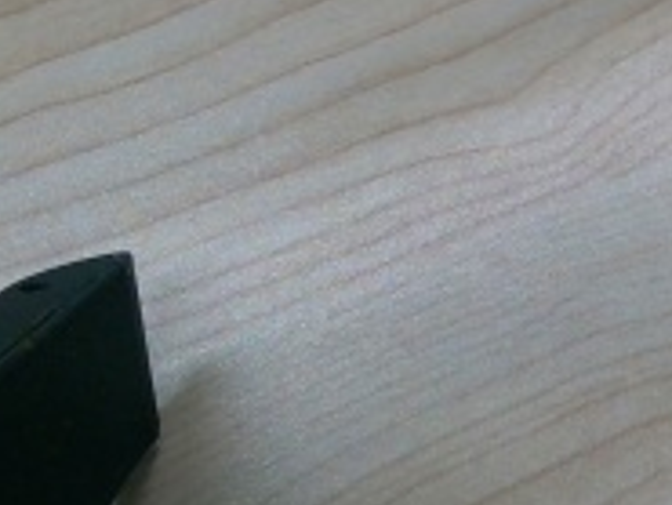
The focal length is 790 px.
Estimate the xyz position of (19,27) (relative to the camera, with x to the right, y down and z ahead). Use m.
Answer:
(-0.060, -0.043, 0.166)

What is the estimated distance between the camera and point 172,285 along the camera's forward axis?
5.32 inches

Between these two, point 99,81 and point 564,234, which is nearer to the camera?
point 564,234

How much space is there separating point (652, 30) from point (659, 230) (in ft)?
0.147

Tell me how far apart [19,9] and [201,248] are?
6.9 cm

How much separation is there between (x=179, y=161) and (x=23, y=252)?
0.097 feet

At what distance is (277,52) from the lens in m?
0.156

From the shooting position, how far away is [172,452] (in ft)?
0.401

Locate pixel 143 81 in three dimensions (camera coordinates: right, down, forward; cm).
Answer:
(-3.5, -3.2, 15.6)

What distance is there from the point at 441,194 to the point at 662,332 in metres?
0.044

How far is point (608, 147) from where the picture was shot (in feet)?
0.448

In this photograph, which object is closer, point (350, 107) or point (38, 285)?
point (38, 285)

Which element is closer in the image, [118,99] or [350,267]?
[350,267]

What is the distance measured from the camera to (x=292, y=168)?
0.143 m

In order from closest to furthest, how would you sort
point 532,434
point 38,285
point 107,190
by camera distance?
point 38,285
point 532,434
point 107,190

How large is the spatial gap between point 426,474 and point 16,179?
0.089 m

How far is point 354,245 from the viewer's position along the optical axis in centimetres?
13.4

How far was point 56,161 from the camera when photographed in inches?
5.90

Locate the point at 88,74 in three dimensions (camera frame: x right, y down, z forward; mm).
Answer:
(-45, -33, 159)

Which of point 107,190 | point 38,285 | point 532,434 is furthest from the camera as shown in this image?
point 107,190

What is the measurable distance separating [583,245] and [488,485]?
4.3 centimetres

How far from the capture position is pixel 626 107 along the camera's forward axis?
140mm

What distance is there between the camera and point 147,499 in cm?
12.0
